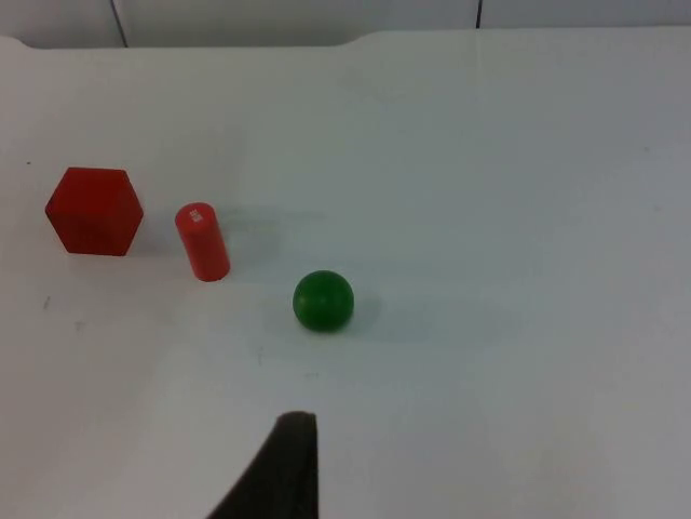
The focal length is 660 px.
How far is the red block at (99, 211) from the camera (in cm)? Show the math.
Physical size ≈ 7.4 cm
Endpoints: (45, 208), (141, 214)
Apparent size = √((141 − 45)² + (214 − 208)²) = 96 px
Distance = focal length × physical size ÷ apparent size = 660 × 7.4 ÷ 96 = 50.9 cm
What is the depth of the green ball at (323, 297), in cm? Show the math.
Physical size ≈ 4.2 cm
Endpoints: (323, 270), (323, 331)
Apparent size = 331 − 270 = 61 px
Distance = focal length × physical size ÷ apparent size = 660 × 4.2 ÷ 61 = 45.4 cm
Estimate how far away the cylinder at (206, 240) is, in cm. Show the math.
Physical size ≈ 2.8 cm
Endpoints: (185, 248), (222, 235)
Apparent size = √((222 − 185)² + (248 − 235)²) = 39 px
Distance = focal length × physical size ÷ apparent size = 660 × 2.8 ÷ 39 = 47.4 cm
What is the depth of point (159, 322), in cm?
48.7
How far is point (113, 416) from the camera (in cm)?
43.9
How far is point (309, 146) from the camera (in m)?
0.612
